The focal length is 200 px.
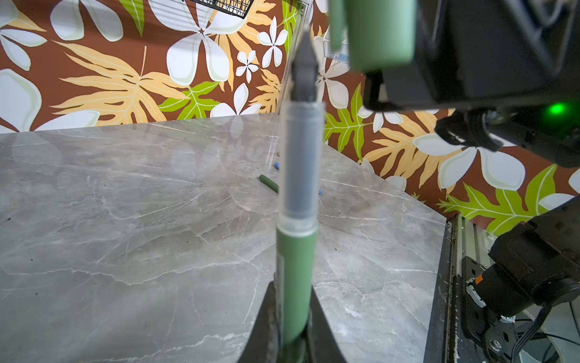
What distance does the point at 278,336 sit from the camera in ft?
0.229

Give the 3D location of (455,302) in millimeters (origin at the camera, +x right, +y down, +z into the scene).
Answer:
(289, 199, 352)

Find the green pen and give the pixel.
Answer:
(294, 251)

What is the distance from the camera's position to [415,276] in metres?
0.375

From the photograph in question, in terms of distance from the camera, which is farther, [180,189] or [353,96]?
[353,96]

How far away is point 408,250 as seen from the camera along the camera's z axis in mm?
426

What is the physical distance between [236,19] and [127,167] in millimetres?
470

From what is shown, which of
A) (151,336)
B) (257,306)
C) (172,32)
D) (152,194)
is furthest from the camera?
(172,32)

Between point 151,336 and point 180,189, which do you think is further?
point 180,189

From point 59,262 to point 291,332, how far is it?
32.1 cm

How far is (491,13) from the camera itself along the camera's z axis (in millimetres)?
52

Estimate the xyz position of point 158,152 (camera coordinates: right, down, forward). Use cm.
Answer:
(-28.6, -5.6, 44.6)

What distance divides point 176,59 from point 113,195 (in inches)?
14.15

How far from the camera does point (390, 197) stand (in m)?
0.577

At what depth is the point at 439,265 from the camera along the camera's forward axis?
41.7 centimetres

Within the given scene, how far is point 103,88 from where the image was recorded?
17.22 inches

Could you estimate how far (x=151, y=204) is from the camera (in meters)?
0.334

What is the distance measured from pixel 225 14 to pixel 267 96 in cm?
30.2
